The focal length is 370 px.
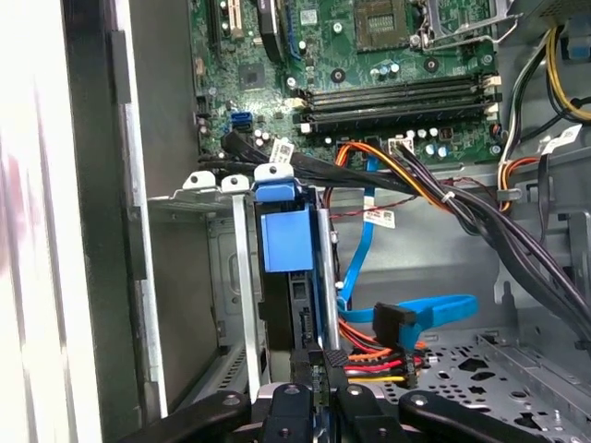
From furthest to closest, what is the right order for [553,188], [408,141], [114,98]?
[408,141] > [553,188] > [114,98]

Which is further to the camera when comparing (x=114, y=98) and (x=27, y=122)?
(x=27, y=122)

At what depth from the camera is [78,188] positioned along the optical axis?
15.3cm

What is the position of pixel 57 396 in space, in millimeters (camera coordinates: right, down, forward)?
(-222, 161, 342)

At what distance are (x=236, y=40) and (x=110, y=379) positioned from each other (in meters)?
0.269

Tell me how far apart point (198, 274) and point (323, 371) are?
0.546ft

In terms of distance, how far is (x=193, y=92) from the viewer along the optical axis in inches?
11.86

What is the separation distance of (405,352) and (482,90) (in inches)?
8.61

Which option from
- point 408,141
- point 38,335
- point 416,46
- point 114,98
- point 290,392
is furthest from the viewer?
point 38,335

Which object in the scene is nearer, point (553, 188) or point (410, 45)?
point (553, 188)

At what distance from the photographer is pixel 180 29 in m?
0.286

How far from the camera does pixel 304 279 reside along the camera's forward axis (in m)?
0.168

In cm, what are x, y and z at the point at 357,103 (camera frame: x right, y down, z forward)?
(5.1, -9.6, 28.9)

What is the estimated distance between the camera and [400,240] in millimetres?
316

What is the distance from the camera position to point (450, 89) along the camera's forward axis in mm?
286

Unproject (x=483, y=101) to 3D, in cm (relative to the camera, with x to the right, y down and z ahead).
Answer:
(14.5, -9.4, 27.7)

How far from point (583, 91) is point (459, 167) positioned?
0.383ft

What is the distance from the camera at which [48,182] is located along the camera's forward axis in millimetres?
342

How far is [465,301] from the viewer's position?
0.184 meters

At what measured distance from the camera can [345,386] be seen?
0.393 feet

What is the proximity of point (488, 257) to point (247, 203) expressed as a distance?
23.5 centimetres

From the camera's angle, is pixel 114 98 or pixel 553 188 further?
pixel 553 188

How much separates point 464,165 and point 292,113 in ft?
0.486
